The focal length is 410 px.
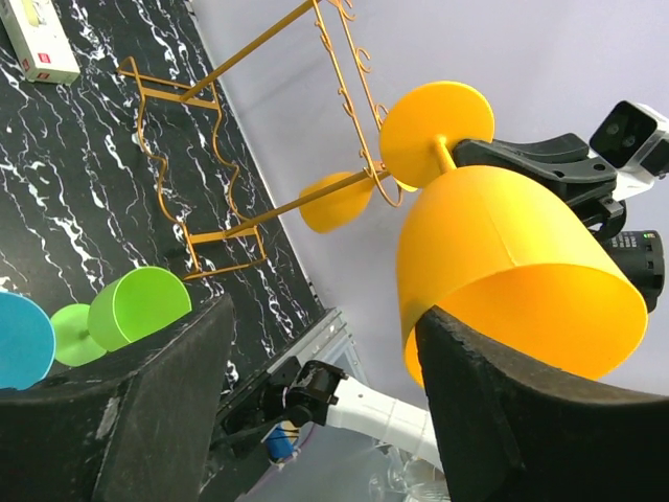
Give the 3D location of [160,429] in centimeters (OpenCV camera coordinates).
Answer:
(-3.4, 3.6, 8.4)

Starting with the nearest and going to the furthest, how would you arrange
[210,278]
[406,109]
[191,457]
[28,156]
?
[191,457], [406,109], [28,156], [210,278]

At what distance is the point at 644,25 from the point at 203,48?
71.3cm

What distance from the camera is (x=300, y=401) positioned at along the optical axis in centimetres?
59.5

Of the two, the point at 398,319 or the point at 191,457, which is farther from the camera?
the point at 398,319

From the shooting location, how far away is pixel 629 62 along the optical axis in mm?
527

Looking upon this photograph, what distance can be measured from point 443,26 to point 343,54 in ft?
0.579

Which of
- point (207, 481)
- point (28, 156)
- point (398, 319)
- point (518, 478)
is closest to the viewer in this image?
point (518, 478)

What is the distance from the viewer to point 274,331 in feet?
2.456

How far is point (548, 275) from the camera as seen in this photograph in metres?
0.178

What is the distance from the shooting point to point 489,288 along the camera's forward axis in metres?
0.191

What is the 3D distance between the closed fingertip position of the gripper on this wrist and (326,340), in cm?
73.0

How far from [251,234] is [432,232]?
621 millimetres

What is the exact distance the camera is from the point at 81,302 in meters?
0.497

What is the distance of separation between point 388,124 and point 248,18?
2.243 feet

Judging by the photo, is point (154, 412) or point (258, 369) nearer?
point (154, 412)

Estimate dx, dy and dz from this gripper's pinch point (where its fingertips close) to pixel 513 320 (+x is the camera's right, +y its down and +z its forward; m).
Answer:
(0.086, 0.011, 0.035)

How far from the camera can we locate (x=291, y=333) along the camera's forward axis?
782mm

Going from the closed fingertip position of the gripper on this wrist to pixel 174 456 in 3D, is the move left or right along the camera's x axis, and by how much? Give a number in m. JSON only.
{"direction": "left", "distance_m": 0.033}

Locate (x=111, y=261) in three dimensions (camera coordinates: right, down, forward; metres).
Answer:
(-0.286, 0.011, 0.540)

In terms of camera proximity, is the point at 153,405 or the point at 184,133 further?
the point at 184,133

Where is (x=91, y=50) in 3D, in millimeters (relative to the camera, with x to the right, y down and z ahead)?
(-349, -301, 600)

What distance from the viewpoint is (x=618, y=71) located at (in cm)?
53.5

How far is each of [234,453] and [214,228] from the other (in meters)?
0.357

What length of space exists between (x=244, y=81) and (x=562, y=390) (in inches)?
34.75

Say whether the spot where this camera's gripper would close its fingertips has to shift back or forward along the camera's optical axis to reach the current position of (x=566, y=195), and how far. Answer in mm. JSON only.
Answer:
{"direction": "forward", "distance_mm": 135}

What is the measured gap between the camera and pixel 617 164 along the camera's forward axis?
0.314 metres
